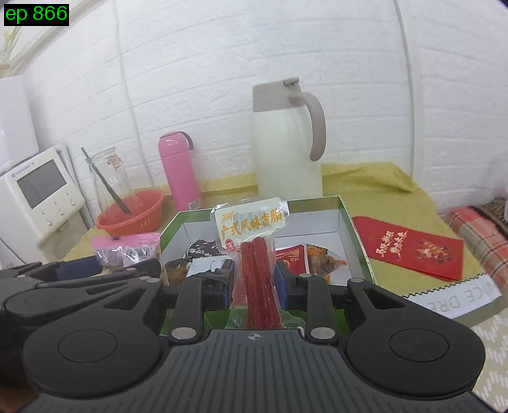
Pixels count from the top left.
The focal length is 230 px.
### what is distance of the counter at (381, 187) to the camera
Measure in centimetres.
48.6 cm

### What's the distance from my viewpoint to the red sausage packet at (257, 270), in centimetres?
14.1 cm

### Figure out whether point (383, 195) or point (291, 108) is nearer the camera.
point (291, 108)

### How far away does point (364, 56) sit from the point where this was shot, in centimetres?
39.8 cm

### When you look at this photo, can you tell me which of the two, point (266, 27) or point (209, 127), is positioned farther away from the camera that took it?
point (209, 127)

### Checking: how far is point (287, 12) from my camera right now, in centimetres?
37.3 cm

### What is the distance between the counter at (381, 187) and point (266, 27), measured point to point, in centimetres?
43.4 cm

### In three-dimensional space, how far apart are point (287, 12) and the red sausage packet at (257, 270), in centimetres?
50.7 cm

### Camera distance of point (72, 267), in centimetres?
16.2 cm

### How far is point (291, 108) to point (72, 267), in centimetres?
38.0 cm

